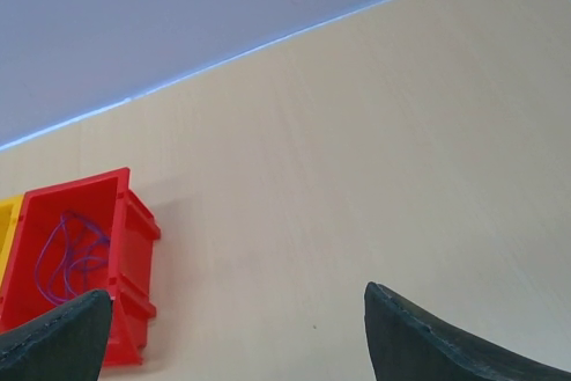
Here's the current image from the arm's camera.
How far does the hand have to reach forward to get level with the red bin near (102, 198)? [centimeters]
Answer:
24.6 cm.
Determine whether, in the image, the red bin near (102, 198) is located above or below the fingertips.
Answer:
Above.
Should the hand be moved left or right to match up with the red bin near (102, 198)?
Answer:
Left.
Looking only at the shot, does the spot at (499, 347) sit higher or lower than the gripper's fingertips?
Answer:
Lower.
